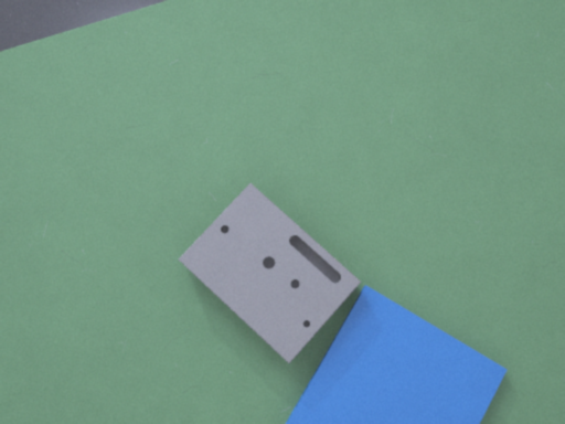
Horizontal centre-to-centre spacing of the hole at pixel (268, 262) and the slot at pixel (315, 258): 3.0 centimeters
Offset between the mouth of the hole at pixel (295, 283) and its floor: 0.8 centimeters
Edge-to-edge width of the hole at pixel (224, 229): 0.6 centimeters
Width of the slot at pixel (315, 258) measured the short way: 0.8 centimeters
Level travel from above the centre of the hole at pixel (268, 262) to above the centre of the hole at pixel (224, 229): 3.6 centimeters
